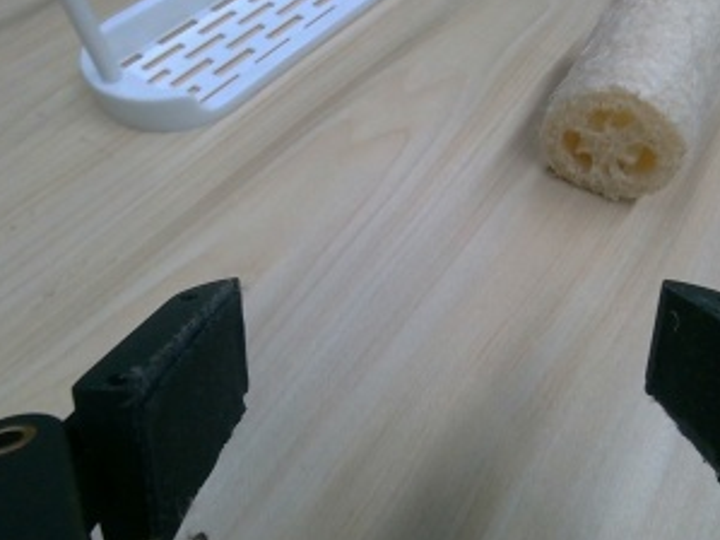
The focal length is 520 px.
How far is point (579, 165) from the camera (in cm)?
18.3
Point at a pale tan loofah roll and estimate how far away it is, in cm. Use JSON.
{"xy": [624, 119], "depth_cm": 15.9}
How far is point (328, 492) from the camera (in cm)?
13.6
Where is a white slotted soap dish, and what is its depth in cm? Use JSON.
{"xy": [184, 54], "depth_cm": 22.8}
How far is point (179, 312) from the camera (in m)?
0.08
